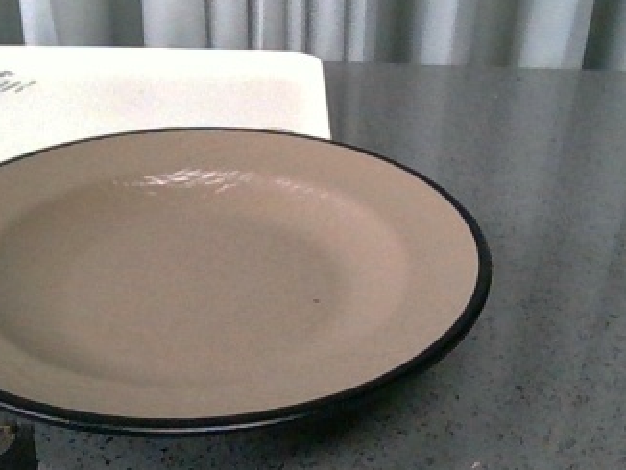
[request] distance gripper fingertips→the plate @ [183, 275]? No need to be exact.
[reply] 9 in
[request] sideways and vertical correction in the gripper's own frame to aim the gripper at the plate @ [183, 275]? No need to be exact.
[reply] left 2 in; down 4 in
